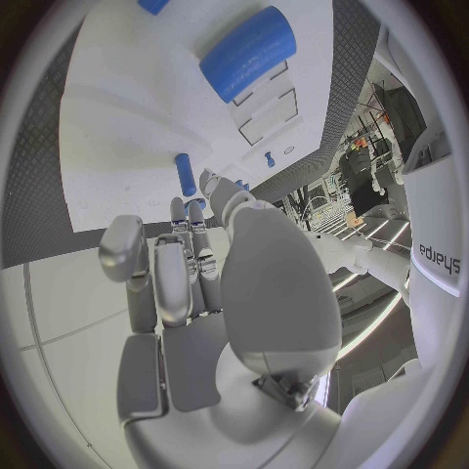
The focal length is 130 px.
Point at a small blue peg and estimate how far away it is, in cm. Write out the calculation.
Pixel: (185, 175)
Edges: (180, 153), (190, 196)
Size in the image = sqrt((190 - 180)^2 + (196 - 153)^2) = 44 px
Actual size: about 4.5 cm
Depth = focal length * actual size / size in the image = 130 * 4.5 / 44 = 13.3 cm
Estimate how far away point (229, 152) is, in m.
0.179
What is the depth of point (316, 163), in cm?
35.8
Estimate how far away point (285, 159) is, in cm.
25.6
